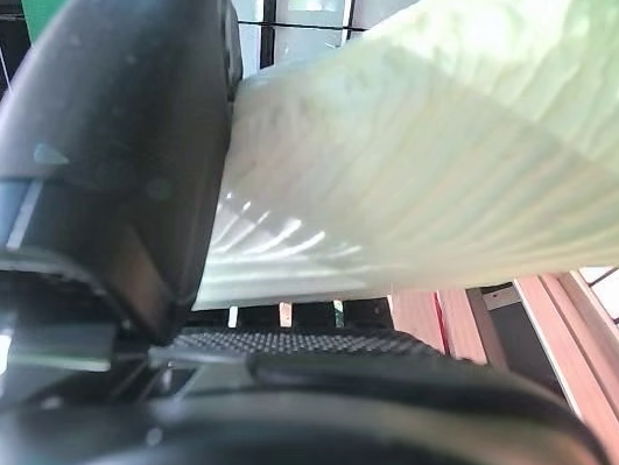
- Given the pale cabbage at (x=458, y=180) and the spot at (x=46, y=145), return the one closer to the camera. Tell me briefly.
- That would be the spot at (x=46, y=145).
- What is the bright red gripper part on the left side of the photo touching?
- The gripper part on the left is black, not red, and it is against a large pale object.
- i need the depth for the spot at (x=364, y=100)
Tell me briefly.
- 8.0 cm from the camera.
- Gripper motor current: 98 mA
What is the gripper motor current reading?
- 98 mA
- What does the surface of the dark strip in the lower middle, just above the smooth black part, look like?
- It has a fine, bumpy texture made of many small raised dots.
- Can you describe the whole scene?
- This is a close-up from a gripper, with dark, smooth parts on the left and along the bottom. A big whitish-green item with ribbed lines fills much of the upper right, and pinkish-brown, wood-like surfaces show behind it at the lower right.
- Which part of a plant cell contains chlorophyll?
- The chloroplasts
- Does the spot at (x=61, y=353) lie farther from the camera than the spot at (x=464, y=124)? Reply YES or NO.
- NO
